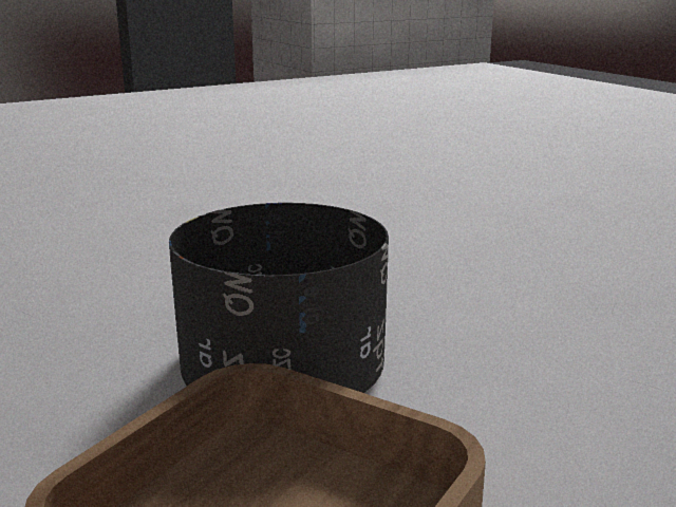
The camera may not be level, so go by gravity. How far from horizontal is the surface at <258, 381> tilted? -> Around 90°
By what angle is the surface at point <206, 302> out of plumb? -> Around 0°
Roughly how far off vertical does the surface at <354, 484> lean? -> Around 90°
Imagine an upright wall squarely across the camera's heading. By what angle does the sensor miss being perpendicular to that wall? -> Around 69°
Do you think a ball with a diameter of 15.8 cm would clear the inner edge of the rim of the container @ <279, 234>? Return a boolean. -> False
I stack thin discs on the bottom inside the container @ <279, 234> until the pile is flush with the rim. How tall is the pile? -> Around 6.3 cm
